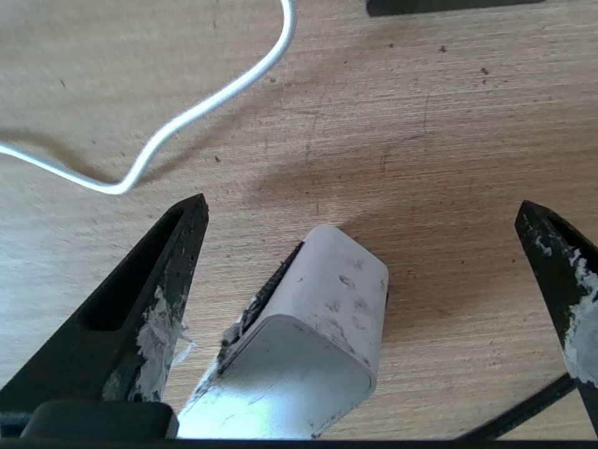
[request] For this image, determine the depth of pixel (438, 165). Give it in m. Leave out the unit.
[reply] 0.13
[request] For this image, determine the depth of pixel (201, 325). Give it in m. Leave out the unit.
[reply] 0.15
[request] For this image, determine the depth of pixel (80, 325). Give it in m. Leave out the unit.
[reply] 0.08
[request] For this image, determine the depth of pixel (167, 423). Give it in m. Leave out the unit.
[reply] 0.06
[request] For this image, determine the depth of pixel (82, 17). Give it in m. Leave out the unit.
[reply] 0.14
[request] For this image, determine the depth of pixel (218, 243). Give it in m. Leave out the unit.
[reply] 0.15
